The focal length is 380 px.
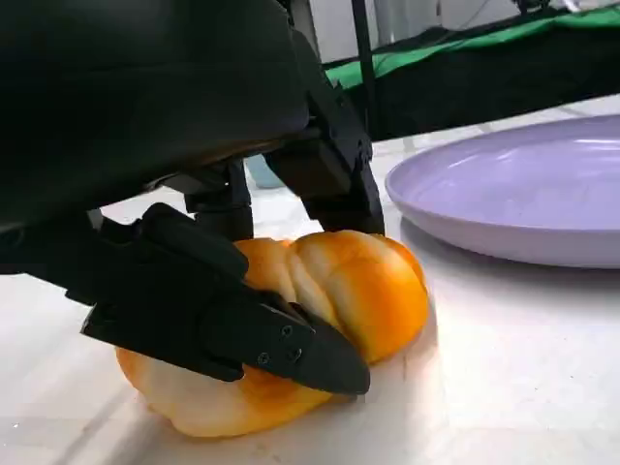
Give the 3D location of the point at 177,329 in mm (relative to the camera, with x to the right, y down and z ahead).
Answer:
(-31, 22, 87)

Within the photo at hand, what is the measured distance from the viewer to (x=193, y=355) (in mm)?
89

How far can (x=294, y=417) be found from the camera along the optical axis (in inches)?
4.75

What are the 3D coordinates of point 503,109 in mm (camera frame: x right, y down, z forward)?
(377, -250, 759)

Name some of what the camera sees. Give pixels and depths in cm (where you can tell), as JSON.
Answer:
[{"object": "plate", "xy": [522, 193]}, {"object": "bread", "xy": [363, 285], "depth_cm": 12.3}]

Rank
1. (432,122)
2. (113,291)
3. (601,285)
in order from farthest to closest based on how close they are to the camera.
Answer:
1. (432,122)
2. (601,285)
3. (113,291)

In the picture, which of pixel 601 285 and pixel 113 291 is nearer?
pixel 113 291

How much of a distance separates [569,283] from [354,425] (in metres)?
0.107

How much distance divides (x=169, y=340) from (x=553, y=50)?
87.4 centimetres

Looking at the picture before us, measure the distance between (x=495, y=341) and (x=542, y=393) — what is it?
0.026 metres

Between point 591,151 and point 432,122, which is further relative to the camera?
point 432,122

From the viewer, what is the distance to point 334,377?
0.105 metres

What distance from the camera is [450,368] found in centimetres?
12.9

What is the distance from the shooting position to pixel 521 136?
0.304 meters

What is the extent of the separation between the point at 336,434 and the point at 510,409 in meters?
0.051

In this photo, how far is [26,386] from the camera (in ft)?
0.567

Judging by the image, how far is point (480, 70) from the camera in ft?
2.477

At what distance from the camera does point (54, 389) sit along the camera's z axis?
166 mm
